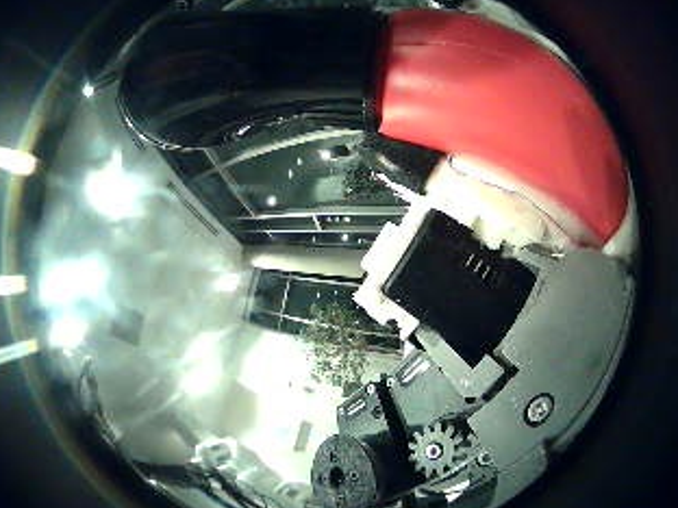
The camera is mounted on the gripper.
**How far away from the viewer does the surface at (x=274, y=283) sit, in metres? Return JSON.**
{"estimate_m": 4.351}

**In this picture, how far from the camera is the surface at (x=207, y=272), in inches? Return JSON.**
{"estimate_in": 122.4}

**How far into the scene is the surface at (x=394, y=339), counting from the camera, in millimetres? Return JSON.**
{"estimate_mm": 3198}

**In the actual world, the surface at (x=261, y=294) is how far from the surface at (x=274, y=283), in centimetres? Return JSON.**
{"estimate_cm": 50.3}

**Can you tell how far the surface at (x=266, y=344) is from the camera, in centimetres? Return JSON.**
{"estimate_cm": 340.9}

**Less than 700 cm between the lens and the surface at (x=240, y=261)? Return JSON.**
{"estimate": true}

